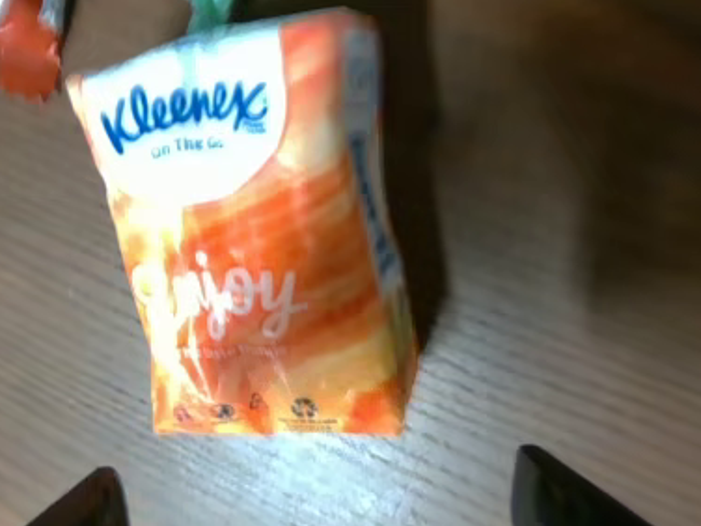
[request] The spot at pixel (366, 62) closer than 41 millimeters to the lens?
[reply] nope
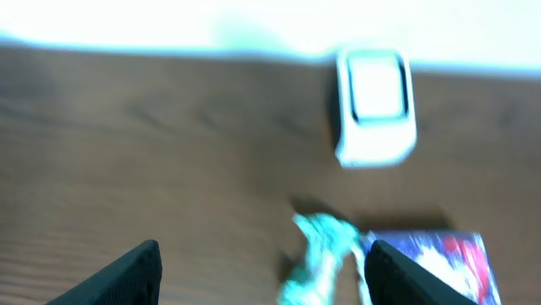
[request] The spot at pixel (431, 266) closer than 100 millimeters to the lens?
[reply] nope
